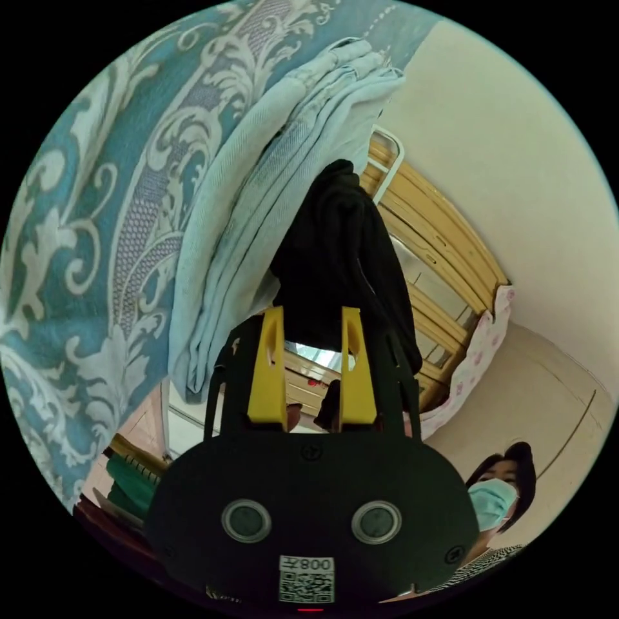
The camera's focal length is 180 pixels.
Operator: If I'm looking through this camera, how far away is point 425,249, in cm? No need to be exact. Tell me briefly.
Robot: The range from the camera to point 425,249 is 101 centimeters.
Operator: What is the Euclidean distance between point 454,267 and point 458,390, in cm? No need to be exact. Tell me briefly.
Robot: The estimated distance from point 458,390 to point 454,267 is 117 centimeters.
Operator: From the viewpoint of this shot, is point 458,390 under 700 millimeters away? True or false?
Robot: False
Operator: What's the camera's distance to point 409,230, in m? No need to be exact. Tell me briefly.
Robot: From the lens, point 409,230 is about 0.96 meters away.
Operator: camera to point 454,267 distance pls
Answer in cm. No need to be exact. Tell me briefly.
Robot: Point 454,267 sits 104 centimeters from the camera.
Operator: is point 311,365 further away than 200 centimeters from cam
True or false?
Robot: False
